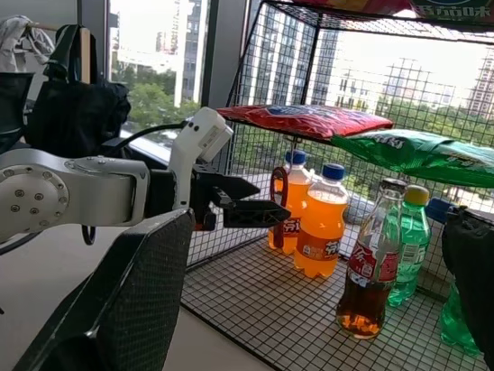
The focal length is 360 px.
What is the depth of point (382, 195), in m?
0.382
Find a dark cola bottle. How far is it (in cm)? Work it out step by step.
Position in the image: (373, 263)
Edge pixels: (355, 336), (392, 190)
Size in pixels = √((392 - 355)² + (336 - 190)²) = 151 px
Physical size ≈ 16.4 cm
Depth = focal length · physical size / size in pixels = 360 · 16.4 / 151 = 39.1 cm
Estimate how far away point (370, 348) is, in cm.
37.2
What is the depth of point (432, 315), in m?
0.443
